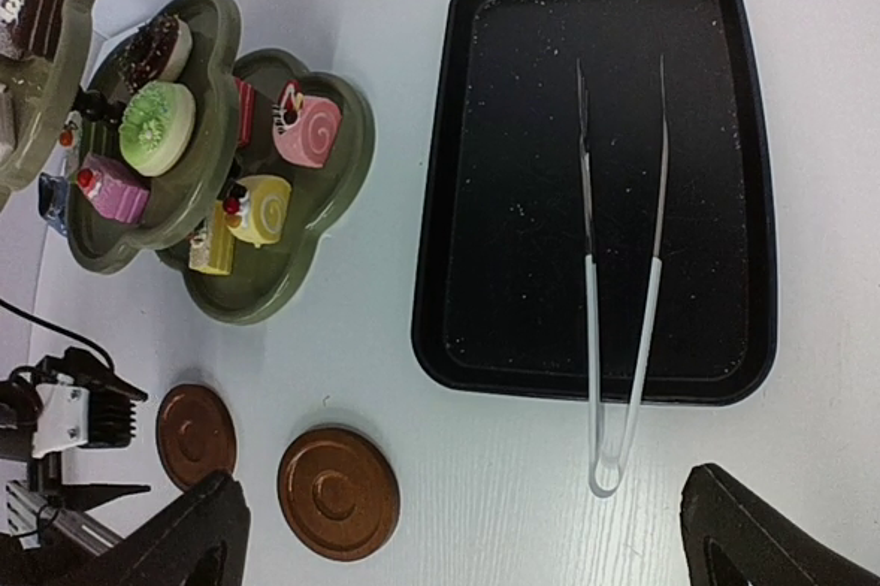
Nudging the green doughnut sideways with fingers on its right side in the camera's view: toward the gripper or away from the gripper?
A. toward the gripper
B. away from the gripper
B

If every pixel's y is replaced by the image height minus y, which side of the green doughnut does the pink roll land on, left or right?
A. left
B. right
B

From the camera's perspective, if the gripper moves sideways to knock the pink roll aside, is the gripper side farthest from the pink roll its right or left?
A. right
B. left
A

